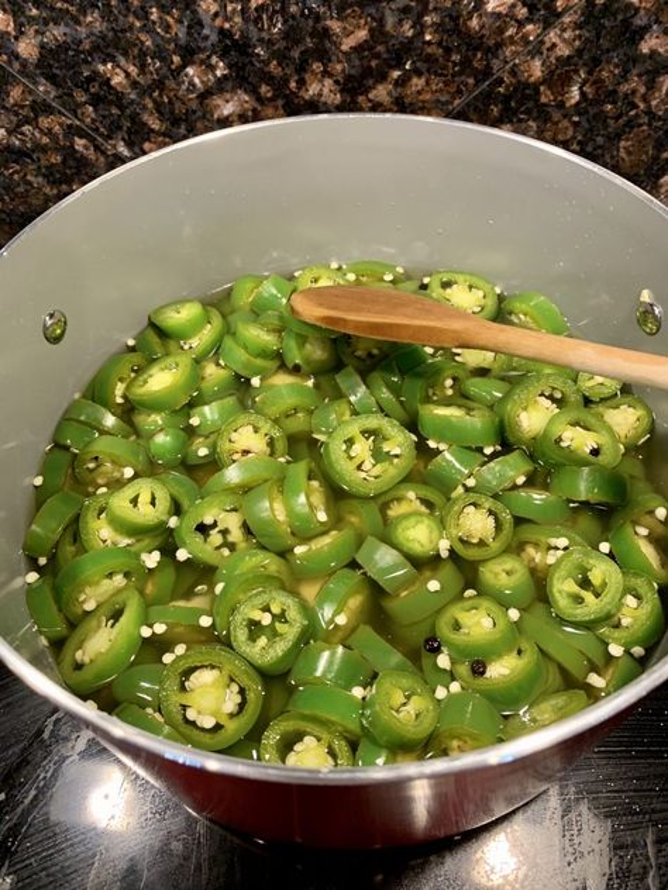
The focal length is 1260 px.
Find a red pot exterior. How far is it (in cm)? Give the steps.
Position in the image: (362, 800)
Endpoints: (126, 762), (625, 716)
Apparent size = √((625 - 126)² + (762 - 716)²) = 501 px
Physical size ≈ 16.5 cm
Depth = focal length × physical size / apparent size = 1260 × 16.5 / 501 = 41.5 cm
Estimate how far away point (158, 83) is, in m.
0.56
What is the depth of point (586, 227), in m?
0.56
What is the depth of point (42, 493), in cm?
56.1
